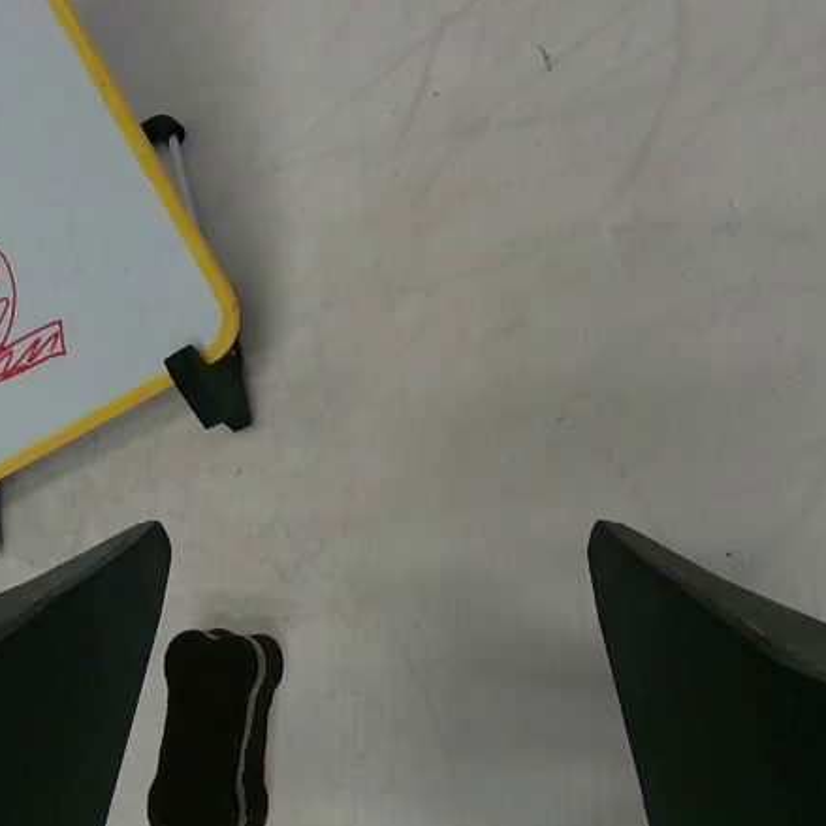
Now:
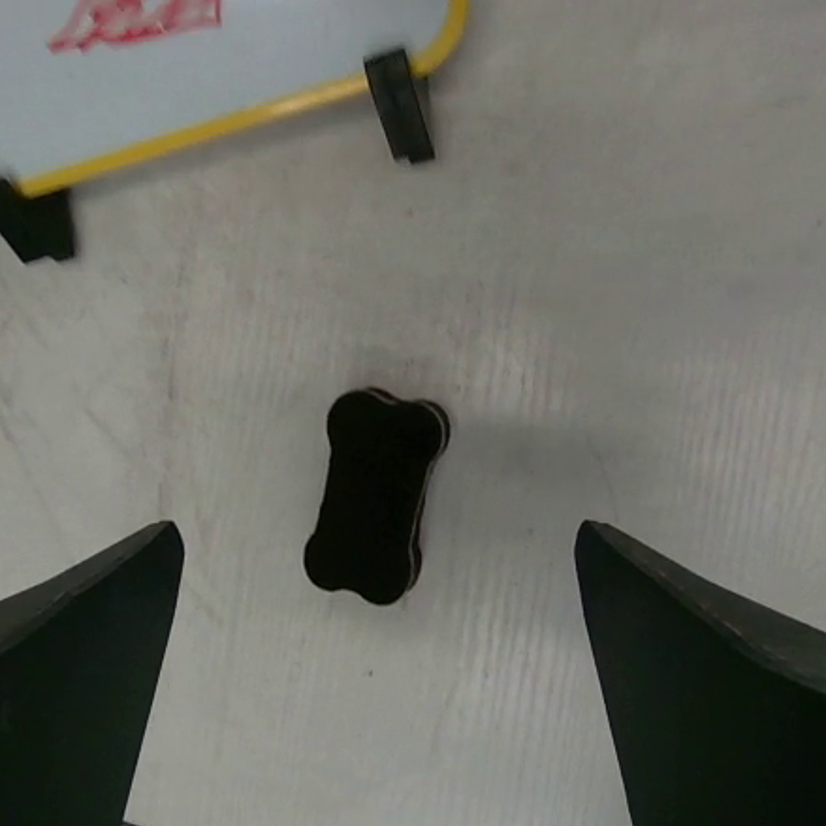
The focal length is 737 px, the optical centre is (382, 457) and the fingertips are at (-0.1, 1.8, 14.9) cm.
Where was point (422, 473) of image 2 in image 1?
[244, 703]
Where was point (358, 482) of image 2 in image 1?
[191, 720]
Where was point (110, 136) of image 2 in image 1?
[5, 448]
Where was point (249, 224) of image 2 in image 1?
[123, 502]
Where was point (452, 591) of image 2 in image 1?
out of view
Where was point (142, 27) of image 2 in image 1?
[14, 366]
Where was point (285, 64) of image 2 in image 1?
[118, 374]
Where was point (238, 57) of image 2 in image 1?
[82, 375]
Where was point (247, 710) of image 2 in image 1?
out of view
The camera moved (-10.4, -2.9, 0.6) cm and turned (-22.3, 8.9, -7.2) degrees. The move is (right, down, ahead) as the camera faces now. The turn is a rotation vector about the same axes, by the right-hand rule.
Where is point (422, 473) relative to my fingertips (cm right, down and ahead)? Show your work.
In image 1: (244, 703)
Lens distortion: small
Corrected for the turn = (244, 703) rotated by (22.3, -8.9, 7.2) degrees = (117, 385)
Shift in x = 117 - 422 = -305 px
Pixels from centre = 117 - 382 = -265 px
Depth = (focal length × move right - pixels from centre × move ahead) / shift = (737 × (-10.4) - (-265) × 0.6) / (-305) = (-7664.8 - (-159)) / (-305) = -7505.8 / (-305) = 24.6 cm
Right of the camera = (x - centre x) × depth / focal length = (422 - 382) × 24.6 / 737 = 1.3 cm
Down from the camera = (y - centre y) × depth / focal length = (473 - 457) × 24.6 / 737 = 0.5 cm
Offset = (right, down, depth) - fingertips = (1.3, 0.5, 24.6) - (-0.1, 1.8, 14.9) = (1.4, -1.3, 9.7) cm
Would the fingertips close on that exact spot? no
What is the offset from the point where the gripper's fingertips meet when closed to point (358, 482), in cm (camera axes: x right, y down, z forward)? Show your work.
In image 1: (191, 720)
Lens distortion: small
Corrected for the turn = (191, 720) rotated by (22.3, -8.9, 7.2) degrees = (62, 396)
Shift in x = 62 - 358 = -296 px
Pixels from centre = 62 - 382 = -320 px
Depth = (focal length × move right - pixels from centre × move ahead) / shift = (737 × (-10.4) - (-320) × 0.6) / (-296) = (-7664.8 - (-192)) / (-296) = -7472.8 / (-296) = 25.2 cm
Right of the camera = (x - centre x) × depth / focal length = (358 - 382) × 25.2 / 737 = -0.8 cm
Down from the camera = (y - centre y) × depth / focal length = (482 - 457) × 25.2 / 737 = 0.9 cm
Offset = (right, down, depth) - fingertips = (-0.8, 0.9, 25.2) - (-0.1, 1.8, 14.9) = (-0.7, -0.9, 10.3) cm
Would the fingertips close on that exact spot? no
